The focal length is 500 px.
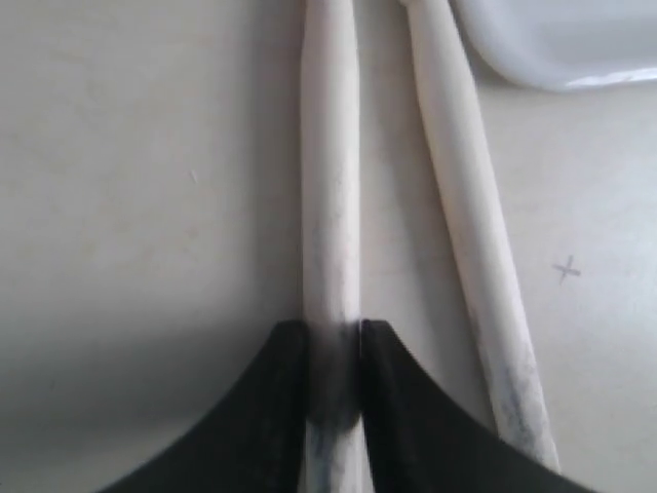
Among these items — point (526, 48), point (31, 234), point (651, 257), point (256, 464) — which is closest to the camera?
point (256, 464)

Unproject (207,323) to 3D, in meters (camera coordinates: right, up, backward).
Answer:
(-0.028, -0.024, -0.120)

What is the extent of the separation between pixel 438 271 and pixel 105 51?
0.317 feet

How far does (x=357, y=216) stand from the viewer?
0.117 meters

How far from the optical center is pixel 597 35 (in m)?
0.144

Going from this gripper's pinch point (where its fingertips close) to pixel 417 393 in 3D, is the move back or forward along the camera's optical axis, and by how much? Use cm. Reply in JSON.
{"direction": "back", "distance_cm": 3.6}

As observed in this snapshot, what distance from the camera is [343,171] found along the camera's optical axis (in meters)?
0.112

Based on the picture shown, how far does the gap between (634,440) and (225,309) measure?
0.139 meters

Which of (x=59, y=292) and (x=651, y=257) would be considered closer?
(x=59, y=292)

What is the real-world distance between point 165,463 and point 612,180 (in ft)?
0.471

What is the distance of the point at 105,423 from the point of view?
115mm

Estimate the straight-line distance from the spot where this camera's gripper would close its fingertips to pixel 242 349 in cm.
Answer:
2.2

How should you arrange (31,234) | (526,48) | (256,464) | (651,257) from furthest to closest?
(651,257), (526,48), (31,234), (256,464)

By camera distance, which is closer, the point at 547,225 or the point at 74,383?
the point at 74,383

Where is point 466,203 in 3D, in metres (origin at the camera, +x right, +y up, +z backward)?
(0.037, 0.005, -0.135)

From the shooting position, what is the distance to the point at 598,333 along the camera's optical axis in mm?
155

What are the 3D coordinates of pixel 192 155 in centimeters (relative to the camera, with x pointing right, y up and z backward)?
(-3.1, 1.6, -11.6)

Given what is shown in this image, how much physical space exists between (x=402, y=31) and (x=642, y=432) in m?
0.146

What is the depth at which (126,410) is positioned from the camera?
0.381 ft

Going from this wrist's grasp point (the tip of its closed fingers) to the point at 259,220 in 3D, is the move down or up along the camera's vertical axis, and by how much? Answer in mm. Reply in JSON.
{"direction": "up", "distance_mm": 33}

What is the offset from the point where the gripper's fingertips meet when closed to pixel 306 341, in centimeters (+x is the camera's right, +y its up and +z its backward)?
(-0.6, 0.5, 0.6)

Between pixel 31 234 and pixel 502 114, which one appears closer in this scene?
pixel 31 234

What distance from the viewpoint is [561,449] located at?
0.154 meters

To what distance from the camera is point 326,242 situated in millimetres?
111

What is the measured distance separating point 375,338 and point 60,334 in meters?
0.068

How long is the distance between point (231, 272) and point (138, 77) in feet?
0.159

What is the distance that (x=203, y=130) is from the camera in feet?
0.381
